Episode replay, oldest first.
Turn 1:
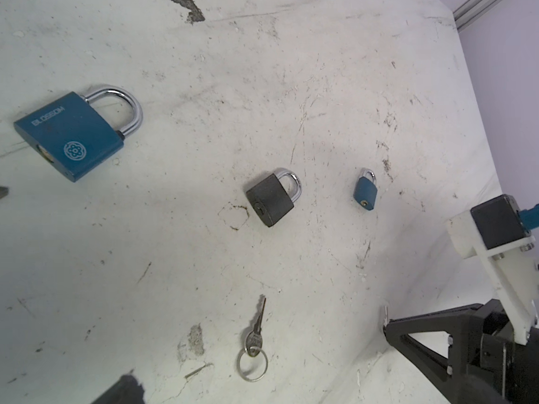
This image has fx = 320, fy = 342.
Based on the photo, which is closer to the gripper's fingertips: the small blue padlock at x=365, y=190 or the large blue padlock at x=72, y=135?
large blue padlock
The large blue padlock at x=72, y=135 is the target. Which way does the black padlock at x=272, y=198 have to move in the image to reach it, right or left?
left
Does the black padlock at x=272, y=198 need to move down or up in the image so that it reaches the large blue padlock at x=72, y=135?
up
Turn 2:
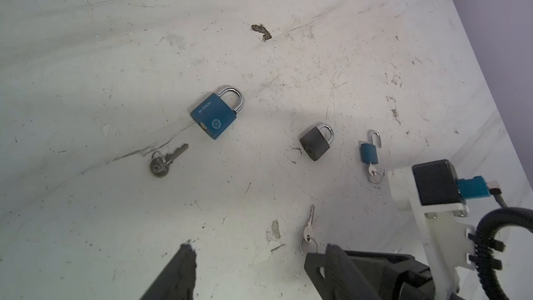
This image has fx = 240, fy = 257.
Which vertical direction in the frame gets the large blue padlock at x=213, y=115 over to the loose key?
down
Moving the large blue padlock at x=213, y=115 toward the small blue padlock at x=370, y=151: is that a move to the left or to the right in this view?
right
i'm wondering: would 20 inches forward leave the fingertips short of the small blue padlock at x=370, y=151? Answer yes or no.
no
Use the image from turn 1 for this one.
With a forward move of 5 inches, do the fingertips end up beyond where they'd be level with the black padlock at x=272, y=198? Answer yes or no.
no
